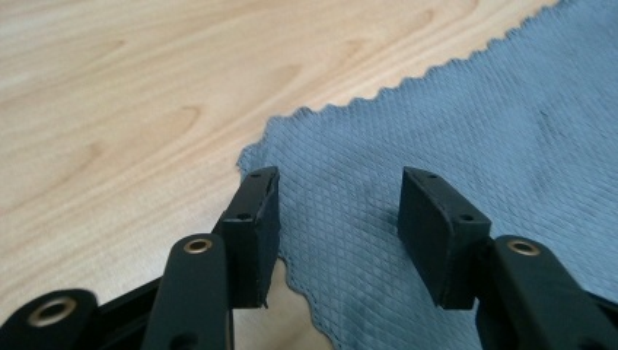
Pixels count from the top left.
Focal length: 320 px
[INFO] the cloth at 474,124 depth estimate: 5.2 in
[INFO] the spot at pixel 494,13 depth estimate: 6.7 in
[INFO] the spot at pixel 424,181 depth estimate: 3.4 in
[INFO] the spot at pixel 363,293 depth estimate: 3.9 in
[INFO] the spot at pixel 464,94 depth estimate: 5.6 in
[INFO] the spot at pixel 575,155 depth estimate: 4.9 in
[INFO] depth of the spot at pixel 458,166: 4.8 in
